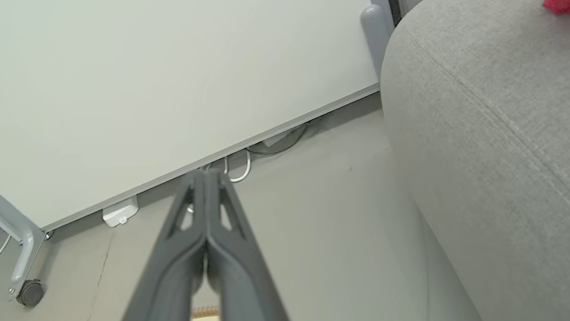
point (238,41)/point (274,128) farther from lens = point (274,128)
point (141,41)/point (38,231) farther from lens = point (38,231)
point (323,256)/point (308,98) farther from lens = point (308,98)
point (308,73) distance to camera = 30.7 in
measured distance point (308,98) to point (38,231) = 30.9 in
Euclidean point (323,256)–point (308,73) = 14.2 in
